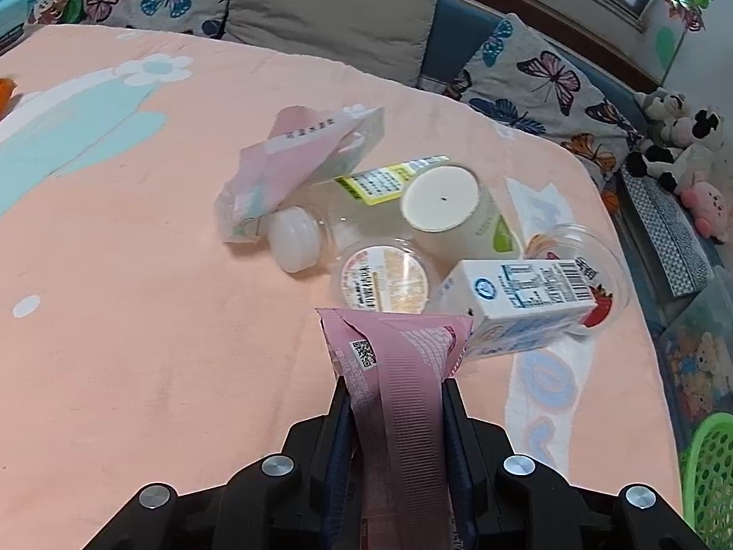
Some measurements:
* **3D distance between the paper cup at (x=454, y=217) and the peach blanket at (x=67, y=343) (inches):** 9.5
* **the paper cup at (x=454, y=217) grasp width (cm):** 5.3
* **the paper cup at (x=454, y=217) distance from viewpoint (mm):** 230
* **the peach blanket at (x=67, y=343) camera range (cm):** 18.3
